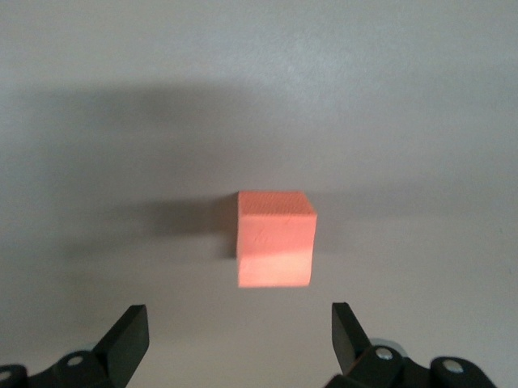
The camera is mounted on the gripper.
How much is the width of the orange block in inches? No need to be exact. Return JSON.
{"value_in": 2}
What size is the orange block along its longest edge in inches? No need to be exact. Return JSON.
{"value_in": 3}
